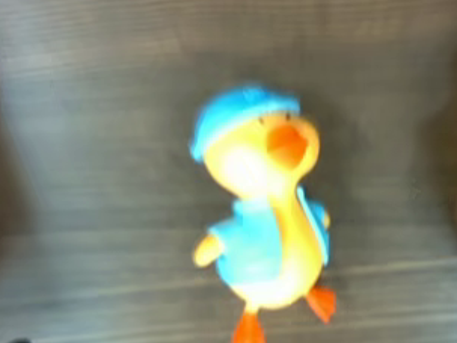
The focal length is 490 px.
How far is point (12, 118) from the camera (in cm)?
25.4
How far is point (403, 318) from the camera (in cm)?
27.4
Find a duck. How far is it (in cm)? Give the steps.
Position in the image: (255, 144)
Endpoints: (250, 84), (267, 309)
Span in the image = sqrt((267 - 250)**2 + (309 - 84)**2) = 226 px
Actual span ~ 10.3 cm
Depth = focal length * actual span / span in the image = 490 * 10.3 / 226 = 22.3 cm
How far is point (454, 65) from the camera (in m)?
0.250
